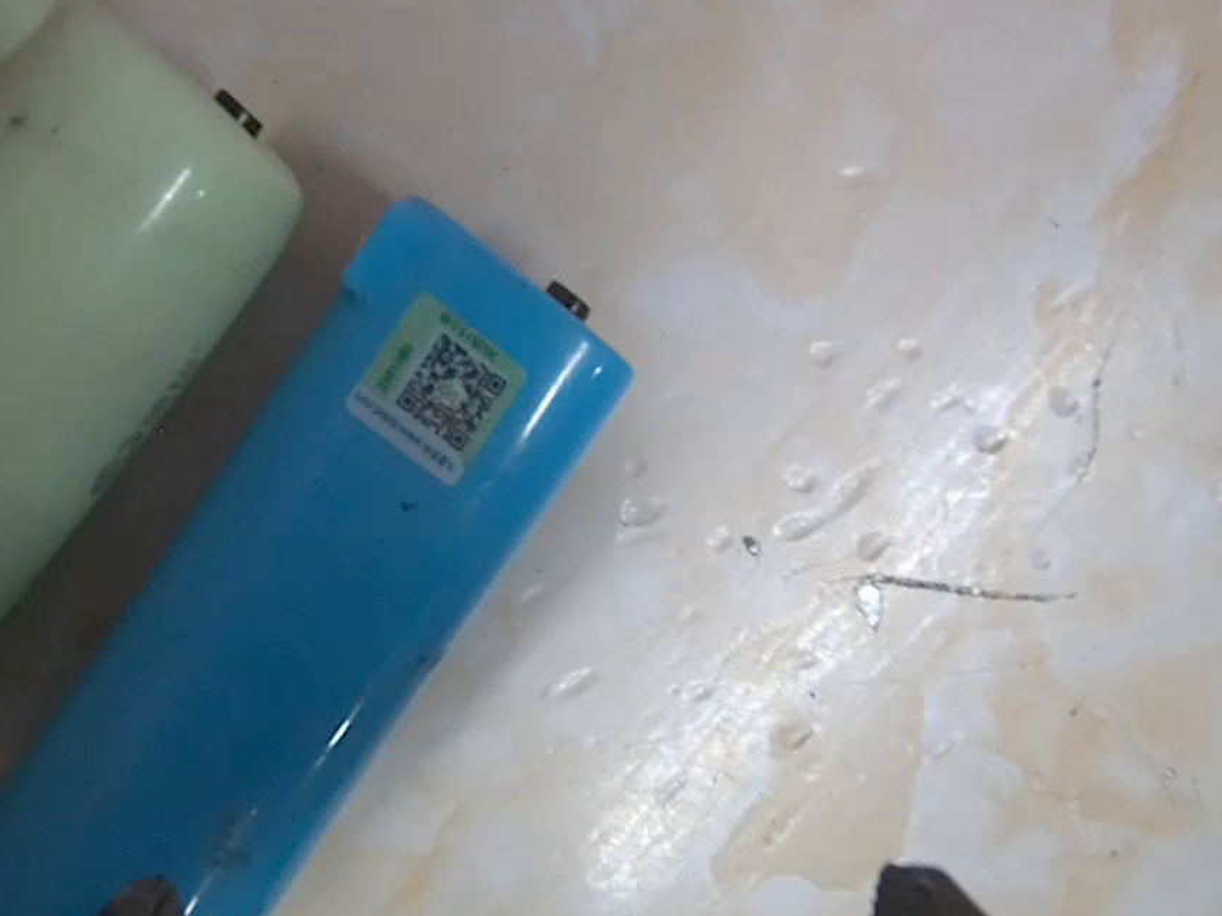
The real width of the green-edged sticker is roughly 1.5 centimetres.
